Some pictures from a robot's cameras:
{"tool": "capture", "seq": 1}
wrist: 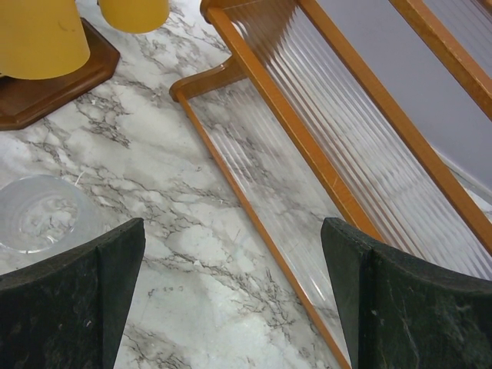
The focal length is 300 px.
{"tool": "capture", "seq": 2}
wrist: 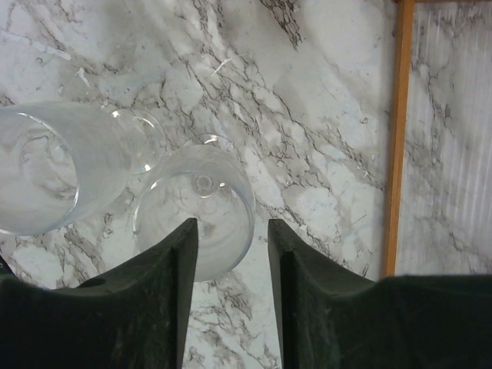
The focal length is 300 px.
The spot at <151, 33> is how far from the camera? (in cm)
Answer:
28.5
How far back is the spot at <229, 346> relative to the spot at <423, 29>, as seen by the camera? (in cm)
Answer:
6.8
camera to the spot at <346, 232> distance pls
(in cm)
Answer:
34.8
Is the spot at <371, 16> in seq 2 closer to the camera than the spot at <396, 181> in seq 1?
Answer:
yes
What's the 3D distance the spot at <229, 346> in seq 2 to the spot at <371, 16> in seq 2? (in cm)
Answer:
40.1
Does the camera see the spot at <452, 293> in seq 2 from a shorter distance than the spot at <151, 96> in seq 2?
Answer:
yes
